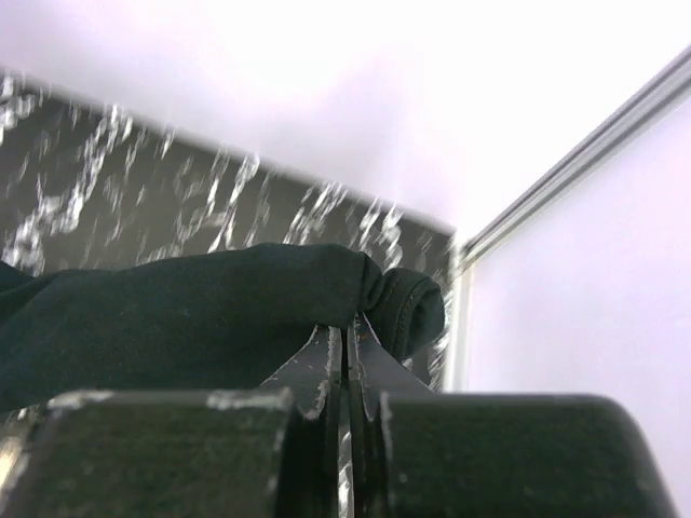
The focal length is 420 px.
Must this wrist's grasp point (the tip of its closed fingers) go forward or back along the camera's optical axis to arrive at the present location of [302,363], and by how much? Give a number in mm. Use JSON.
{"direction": "back", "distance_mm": 53}

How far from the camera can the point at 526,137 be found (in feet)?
1.845

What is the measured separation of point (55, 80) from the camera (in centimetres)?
63.8

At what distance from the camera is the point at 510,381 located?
1.836 ft

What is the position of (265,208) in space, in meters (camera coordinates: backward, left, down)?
(-0.678, 0.136, -0.088)

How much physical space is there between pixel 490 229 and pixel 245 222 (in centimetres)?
40.9

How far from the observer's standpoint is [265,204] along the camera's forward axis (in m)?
0.681

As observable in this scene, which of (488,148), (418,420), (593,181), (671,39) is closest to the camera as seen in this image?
(418,420)

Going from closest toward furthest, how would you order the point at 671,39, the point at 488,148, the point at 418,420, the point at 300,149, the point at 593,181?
the point at 418,420 → the point at 671,39 → the point at 593,181 → the point at 488,148 → the point at 300,149

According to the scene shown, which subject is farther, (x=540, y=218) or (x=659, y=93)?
(x=540, y=218)

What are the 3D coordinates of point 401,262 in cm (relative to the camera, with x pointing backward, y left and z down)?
(-70.8, -8.6, -0.1)

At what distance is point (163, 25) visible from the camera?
520 mm

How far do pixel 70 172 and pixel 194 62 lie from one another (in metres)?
0.248

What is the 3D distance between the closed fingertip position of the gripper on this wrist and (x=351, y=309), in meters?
0.007

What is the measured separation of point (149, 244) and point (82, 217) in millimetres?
98

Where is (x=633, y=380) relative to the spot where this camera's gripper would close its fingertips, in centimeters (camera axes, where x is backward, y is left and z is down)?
(-23.9, -26.5, 8.9)

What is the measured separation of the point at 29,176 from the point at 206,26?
33.4 centimetres

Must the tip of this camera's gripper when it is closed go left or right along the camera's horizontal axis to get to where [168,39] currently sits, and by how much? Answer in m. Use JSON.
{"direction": "left", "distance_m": 0.230}

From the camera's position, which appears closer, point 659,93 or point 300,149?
point 659,93

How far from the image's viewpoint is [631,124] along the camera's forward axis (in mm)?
478

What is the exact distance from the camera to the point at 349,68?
524 mm

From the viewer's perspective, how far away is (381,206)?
0.749 m

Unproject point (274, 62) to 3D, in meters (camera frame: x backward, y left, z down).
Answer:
(-0.536, 0.096, -0.257)

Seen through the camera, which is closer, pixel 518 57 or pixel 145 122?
pixel 518 57

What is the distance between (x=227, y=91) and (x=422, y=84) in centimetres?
27.3

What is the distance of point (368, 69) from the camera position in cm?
52.0

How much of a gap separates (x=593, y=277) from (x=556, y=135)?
19.7 centimetres
